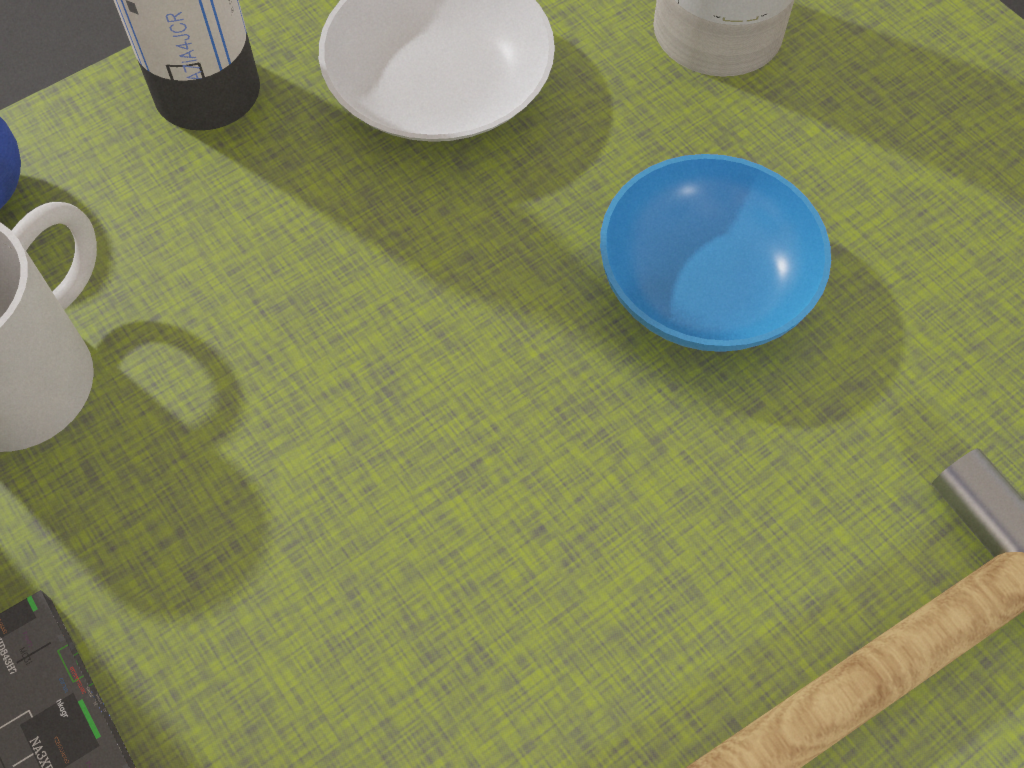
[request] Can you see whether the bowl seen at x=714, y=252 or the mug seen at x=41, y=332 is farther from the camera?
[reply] the bowl
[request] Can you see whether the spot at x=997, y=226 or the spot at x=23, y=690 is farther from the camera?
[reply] the spot at x=997, y=226
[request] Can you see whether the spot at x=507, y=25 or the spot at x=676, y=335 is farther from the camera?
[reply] the spot at x=507, y=25
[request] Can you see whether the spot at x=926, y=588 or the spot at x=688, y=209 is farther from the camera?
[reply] the spot at x=688, y=209
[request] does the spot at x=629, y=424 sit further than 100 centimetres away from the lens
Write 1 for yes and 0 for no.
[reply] 0
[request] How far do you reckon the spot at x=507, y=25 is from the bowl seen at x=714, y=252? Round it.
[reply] 18 centimetres
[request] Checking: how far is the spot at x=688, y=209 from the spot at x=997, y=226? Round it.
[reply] 17 centimetres
